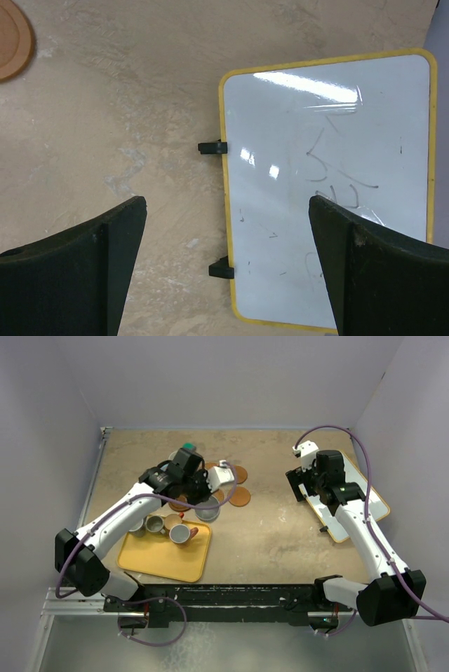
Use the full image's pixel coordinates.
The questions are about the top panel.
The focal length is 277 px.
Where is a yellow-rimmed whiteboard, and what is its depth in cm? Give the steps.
Pixel: (329, 175)
Edge pixels: (225, 198), (433, 186)
Size in pixels = √((433 − 225)² + (198 − 186)²) = 208 px
Actual size ≈ 21.0 cm
Depth = focal length × actual size / size in pixels = 277 × 21.0 / 208 = 28.0 cm
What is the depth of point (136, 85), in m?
0.31
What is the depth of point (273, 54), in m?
0.35
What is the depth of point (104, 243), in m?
0.10
